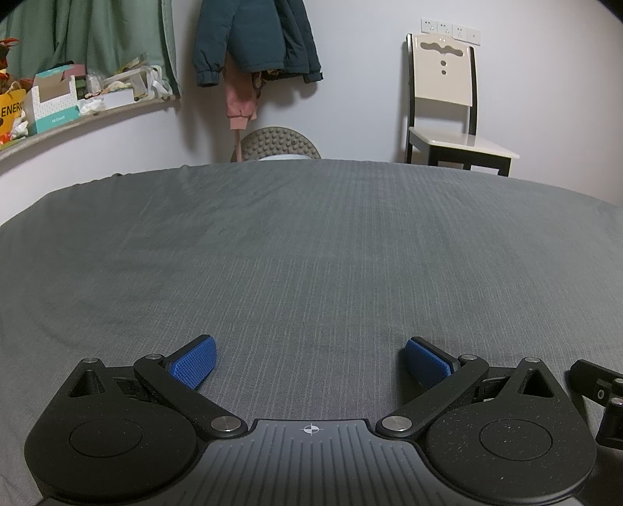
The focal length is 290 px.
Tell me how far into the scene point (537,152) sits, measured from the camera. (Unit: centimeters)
130.6 centimeters
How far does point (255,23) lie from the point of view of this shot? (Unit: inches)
31.8 inches
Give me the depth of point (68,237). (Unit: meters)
0.261 meters
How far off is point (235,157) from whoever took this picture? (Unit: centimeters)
145.4 centimeters
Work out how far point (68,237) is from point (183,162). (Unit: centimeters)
105.3 centimeters
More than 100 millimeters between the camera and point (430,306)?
yes
